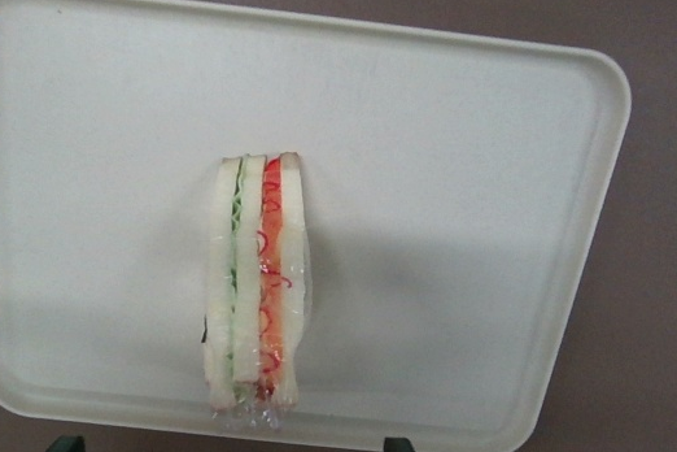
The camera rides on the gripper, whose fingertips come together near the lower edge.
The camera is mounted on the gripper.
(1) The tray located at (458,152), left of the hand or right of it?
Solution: right
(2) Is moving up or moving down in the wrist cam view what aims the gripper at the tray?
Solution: up
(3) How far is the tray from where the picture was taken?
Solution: 29.7 cm
